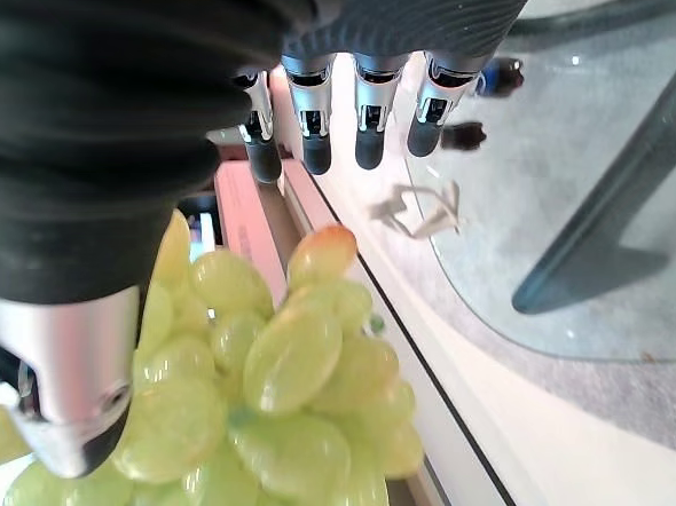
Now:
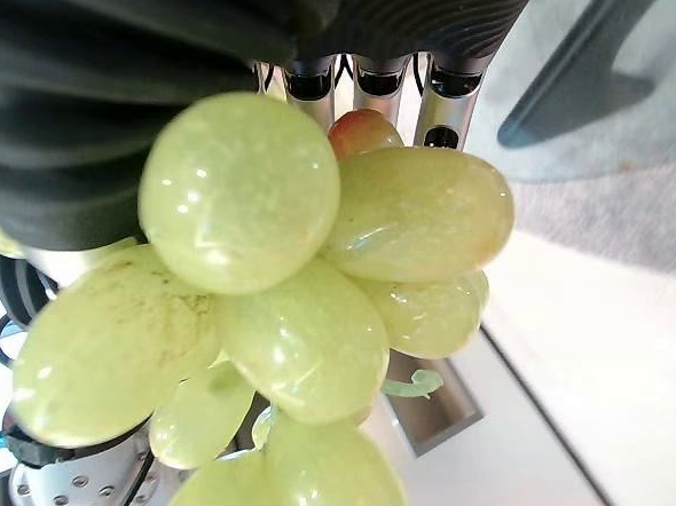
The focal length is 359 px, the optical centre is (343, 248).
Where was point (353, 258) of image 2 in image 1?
out of view
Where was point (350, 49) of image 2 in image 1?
on the gripper
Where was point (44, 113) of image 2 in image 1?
on the gripper
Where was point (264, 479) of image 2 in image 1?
out of view
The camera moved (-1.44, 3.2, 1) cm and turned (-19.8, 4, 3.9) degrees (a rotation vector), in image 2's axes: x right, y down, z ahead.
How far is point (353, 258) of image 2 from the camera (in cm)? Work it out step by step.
Match in image 1: out of view, so can't triangulate
Depth ~ 6.6 cm
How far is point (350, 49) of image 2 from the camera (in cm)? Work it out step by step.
Match in image 1: it moves with the camera, so can't triangulate
Depth ~ 8.0 cm
